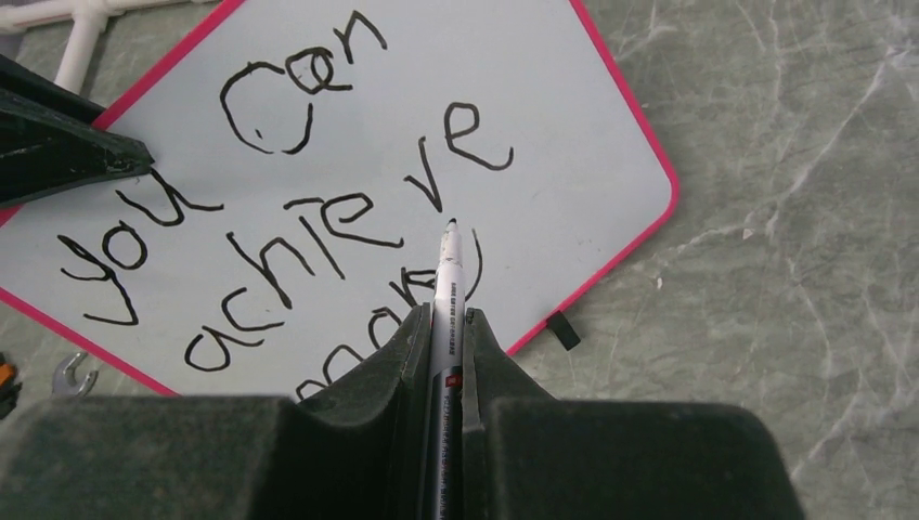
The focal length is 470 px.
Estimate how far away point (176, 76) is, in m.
0.23
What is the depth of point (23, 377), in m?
0.51
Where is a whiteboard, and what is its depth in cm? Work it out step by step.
Position in the image: (349, 121)
Endpoints: (48, 198), (674, 198)
Apparent size = 674 - 48 = 626 px
Physical size ~ 36.5 cm
Depth = focal length * physical size / apparent size = 470 * 36.5 / 626 = 27.4 cm
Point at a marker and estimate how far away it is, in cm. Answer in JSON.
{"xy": [438, 498], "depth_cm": 8.9}
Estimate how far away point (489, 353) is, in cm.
10.1
